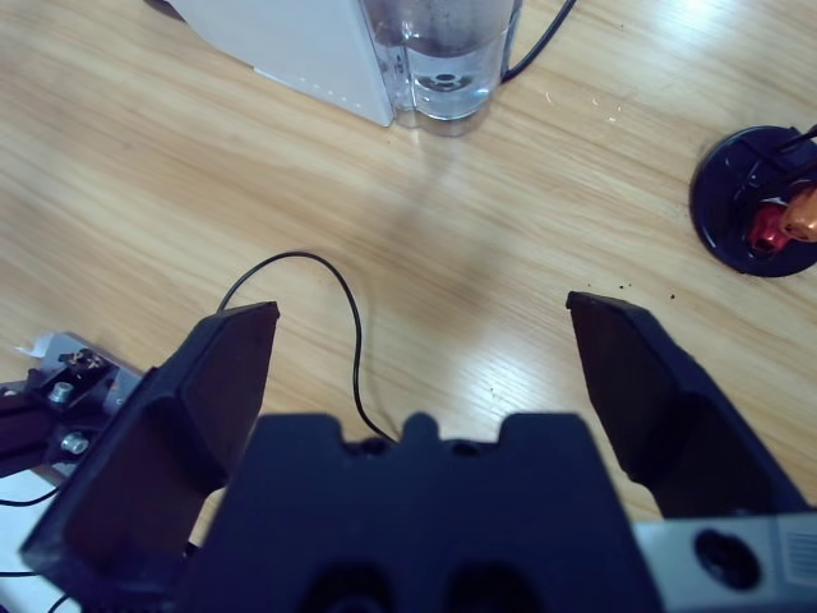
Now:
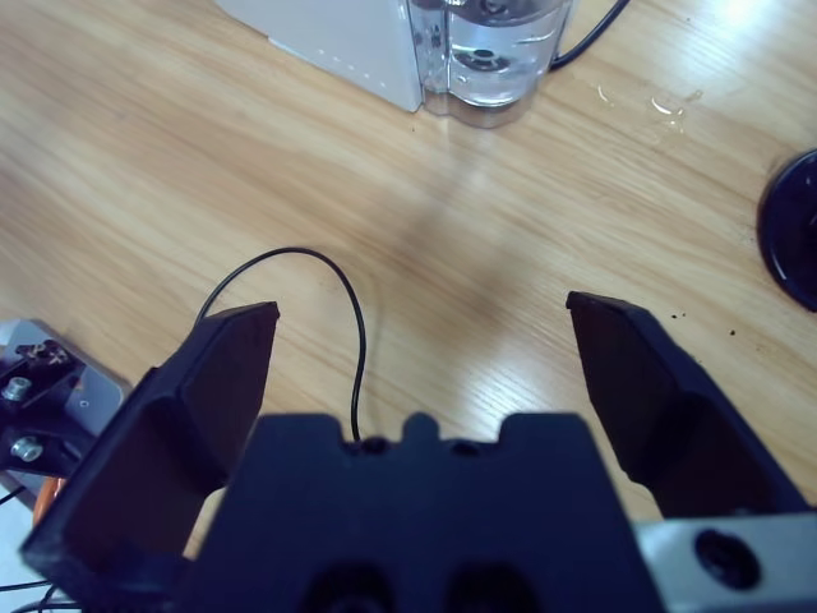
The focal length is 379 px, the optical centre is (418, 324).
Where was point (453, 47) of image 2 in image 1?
[415, 73]
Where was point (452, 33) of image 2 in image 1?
[412, 63]
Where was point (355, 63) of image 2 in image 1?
[334, 88]
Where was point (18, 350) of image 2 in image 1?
[61, 358]
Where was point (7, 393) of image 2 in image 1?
[53, 397]
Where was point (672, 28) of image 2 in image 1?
[607, 35]
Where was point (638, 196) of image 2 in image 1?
[586, 185]
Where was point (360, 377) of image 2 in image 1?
[358, 360]
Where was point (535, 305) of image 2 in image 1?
[504, 286]
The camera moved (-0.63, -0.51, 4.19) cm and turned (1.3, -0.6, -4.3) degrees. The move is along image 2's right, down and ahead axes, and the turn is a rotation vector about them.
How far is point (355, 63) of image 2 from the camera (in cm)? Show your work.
Match in image 1: (334, 88)
Lens distortion: small
Without the rotation = (334, 88) rotated by (-1.3, 0.6, 4.3) degrees = (357, 95)
Disparity in y = 95 - 63 = 32 px
Pixels from centre = 95 - 324 = -229 px
Depth = (focal length × move down - pixels from centre × move ahead) / disparity = (379 × (-0.51) - (-229) × 4.19) / 32 = (-193.29 - (-959.51)) / 32 = 766.22 / 32 = 23.9 cm
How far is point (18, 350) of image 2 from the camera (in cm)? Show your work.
Match in image 1: (61, 358)
Lens distortion: too large to triangulate
Depth by eye ≈ 24.0 cm
